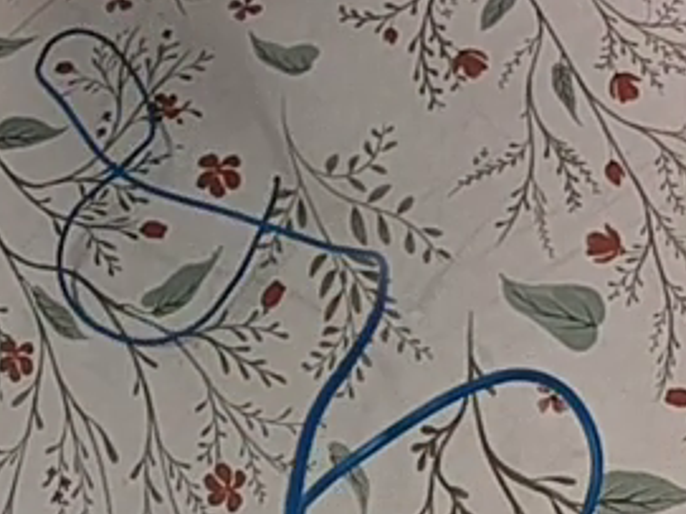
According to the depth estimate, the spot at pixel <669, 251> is 254 millimetres from the camera.
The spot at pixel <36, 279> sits 292 millimetres from the camera.
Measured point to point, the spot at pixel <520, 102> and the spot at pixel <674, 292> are 81 millimetres apart.
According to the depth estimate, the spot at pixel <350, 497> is 250 millimetres from the camera.
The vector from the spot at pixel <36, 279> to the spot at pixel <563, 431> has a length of 183 millimetres.
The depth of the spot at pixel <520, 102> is 279 millimetres.
